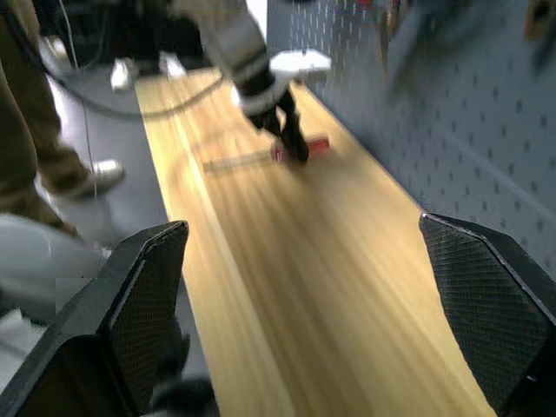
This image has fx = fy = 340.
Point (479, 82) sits 30.6 centimeters from the camera.
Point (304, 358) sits 28.8 centimeters from the camera.
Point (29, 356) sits 5.5 centimeters from the camera.
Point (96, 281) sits 6.6 centimeters from the camera.
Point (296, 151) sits 46.2 centimeters from the camera.
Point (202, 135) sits 51.7 centimeters from the camera.
